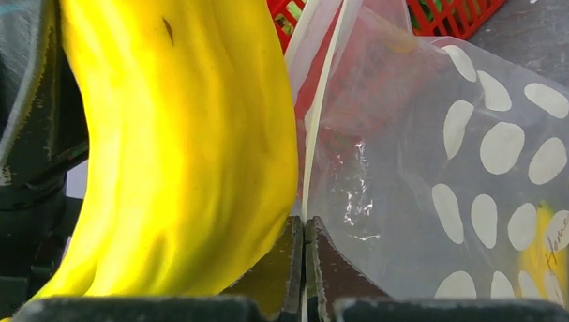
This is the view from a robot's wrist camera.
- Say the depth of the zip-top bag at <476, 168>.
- About 22.4cm.
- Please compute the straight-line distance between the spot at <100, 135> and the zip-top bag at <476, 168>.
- My estimate is 19.3cm.
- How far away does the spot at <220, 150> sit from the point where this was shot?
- Its depth is about 11.0cm.
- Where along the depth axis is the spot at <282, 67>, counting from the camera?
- The depth is 13.3cm.
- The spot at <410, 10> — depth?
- Close to 43.2cm.
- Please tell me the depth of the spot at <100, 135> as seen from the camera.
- That's 11.7cm.
